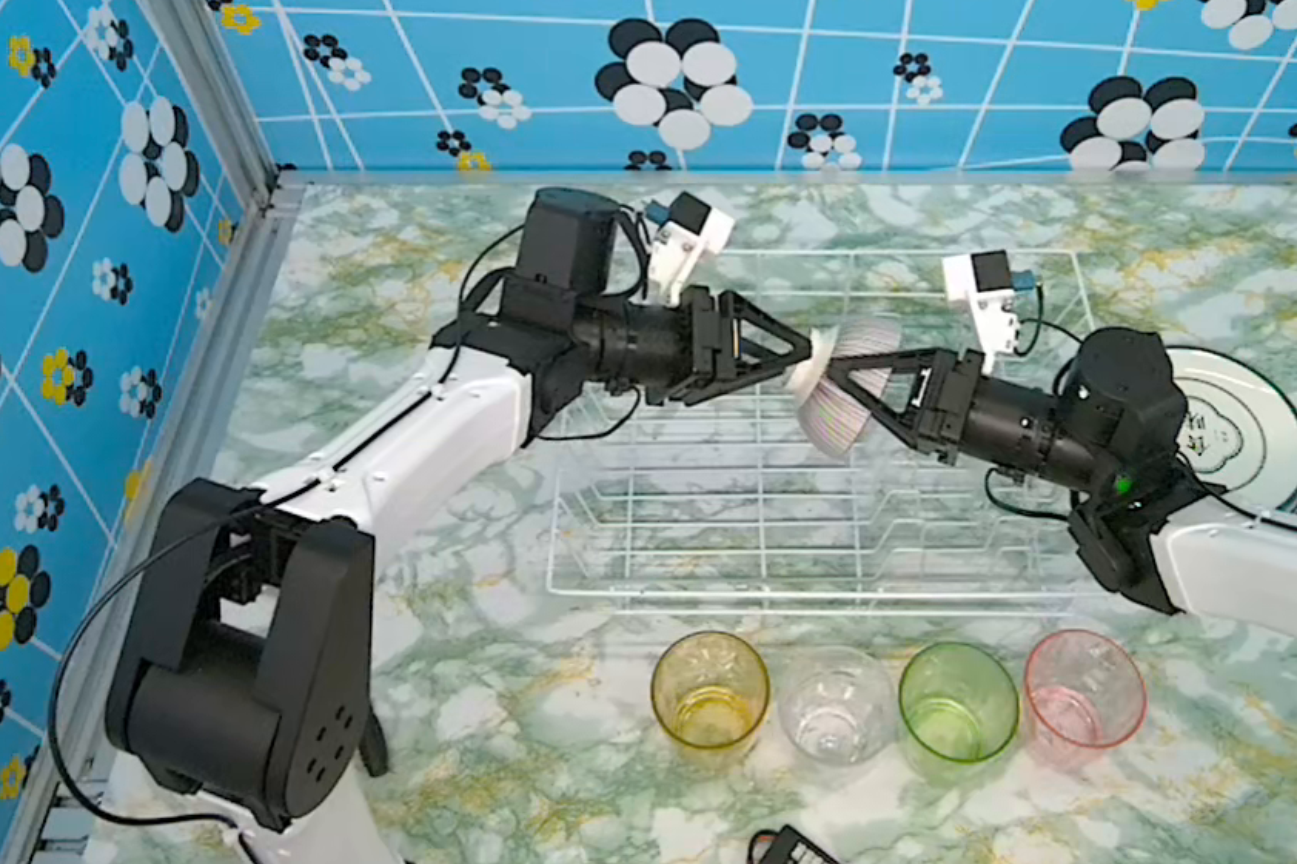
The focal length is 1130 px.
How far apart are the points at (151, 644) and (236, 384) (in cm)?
64.2
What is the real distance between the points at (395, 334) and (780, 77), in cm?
46.5
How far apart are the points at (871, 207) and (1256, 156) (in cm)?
43.3
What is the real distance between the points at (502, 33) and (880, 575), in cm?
63.0
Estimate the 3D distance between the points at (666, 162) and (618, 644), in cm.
54.6
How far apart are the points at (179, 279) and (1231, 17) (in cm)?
107.5
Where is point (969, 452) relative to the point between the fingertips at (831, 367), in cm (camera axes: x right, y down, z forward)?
8.9, 5.4, -4.1
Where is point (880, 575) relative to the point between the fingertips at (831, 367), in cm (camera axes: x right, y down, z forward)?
4.9, 17.5, 10.7
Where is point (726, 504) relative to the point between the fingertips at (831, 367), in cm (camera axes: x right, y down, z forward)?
-7.5, 13.3, 18.1
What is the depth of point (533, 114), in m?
1.22
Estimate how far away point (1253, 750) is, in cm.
84.7
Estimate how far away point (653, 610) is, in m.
0.92
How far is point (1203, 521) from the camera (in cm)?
64.9
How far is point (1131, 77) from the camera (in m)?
1.17
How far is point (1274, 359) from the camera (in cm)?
107.4
